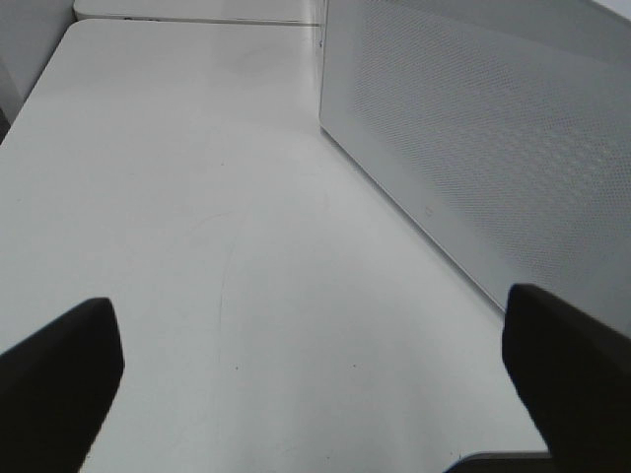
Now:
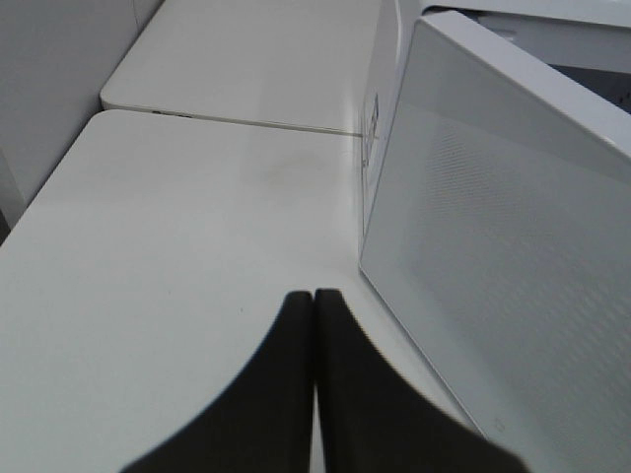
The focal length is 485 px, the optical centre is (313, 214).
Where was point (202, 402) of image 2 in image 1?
[196, 230]
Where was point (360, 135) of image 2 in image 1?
[318, 24]
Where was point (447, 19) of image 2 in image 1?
out of view
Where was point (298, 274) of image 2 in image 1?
[268, 137]
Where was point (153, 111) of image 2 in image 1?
[125, 18]
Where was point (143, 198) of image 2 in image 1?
[126, 89]
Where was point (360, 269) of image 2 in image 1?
[321, 128]
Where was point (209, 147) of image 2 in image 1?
[180, 44]
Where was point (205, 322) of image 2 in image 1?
[192, 177]
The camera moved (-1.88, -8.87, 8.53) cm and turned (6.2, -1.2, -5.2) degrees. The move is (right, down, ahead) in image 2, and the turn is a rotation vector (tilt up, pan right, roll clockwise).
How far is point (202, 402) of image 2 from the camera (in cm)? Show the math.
Match in image 1: (196, 230)
Lens distortion: small
With the camera's turn undone = (196, 230) rotated by (-6.2, 1.2, 5.2) degrees = (202, 272)
Shift in y = 272 − 402 = -130 px
Pixels from centre = 272 − 214 = 58 px
Depth = (focal length × move down − pixels from centre × move ahead) / shift = (485 × (-8.87) − 58 × 8.53) / (-130) = (-4301.95 − 494.74) / (-130) = -4796.69 / (-130) = 36.9 cm
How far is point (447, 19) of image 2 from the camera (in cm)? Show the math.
Match in image 1: out of view, so can't triangulate
Depth by eye ≈ 27.6 cm
